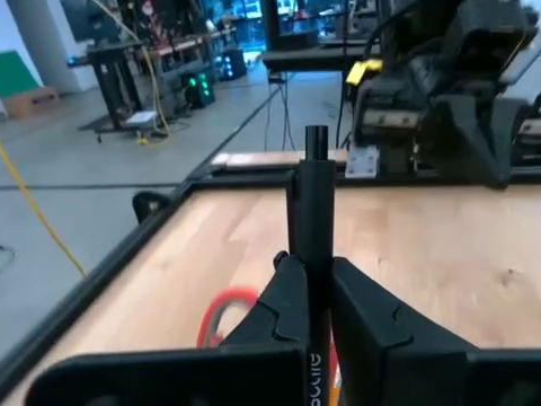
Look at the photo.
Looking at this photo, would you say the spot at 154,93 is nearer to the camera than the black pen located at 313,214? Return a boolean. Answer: false
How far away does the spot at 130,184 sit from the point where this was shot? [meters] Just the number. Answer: 3.053
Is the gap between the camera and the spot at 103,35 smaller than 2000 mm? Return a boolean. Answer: false
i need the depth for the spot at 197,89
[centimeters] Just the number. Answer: 483.5
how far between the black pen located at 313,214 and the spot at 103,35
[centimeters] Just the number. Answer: 447.0
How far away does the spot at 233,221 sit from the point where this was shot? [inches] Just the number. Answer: 22.5
